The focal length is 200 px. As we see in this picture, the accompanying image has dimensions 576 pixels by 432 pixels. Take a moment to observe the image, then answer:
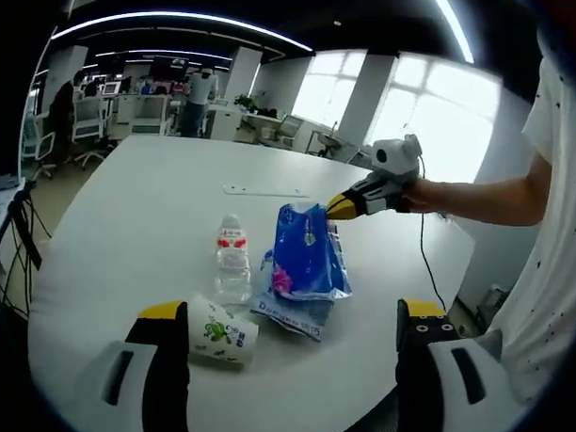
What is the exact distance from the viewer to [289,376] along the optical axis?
7.47 inches

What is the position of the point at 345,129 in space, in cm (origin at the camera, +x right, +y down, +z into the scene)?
(98.8, -149.0, 307.9)

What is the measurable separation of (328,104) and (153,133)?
10.458 feet

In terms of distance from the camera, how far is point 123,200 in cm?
35.4

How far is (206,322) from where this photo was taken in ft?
0.560

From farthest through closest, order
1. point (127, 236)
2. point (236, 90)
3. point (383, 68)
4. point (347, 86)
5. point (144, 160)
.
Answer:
point (236, 90), point (347, 86), point (383, 68), point (144, 160), point (127, 236)

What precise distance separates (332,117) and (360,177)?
8.965ft

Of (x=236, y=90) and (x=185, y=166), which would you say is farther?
(x=236, y=90)

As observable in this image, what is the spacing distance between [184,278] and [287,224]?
18.3cm

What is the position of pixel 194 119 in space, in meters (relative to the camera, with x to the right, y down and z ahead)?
(-1.302, -1.336, 2.288)

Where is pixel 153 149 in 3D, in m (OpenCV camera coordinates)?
(-0.558, -0.276, 0.651)

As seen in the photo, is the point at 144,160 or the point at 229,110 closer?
the point at 144,160

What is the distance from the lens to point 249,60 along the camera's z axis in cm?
446.4

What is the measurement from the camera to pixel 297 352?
0.225 meters

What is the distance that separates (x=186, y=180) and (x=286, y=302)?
453mm

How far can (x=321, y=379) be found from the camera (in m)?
0.193

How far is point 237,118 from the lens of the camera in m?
2.902

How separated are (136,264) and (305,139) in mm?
3928

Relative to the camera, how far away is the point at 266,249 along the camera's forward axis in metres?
0.390

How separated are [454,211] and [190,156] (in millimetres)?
831

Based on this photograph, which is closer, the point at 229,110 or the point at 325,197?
the point at 325,197

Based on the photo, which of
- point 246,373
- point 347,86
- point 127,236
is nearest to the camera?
point 246,373

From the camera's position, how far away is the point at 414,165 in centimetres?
26.6
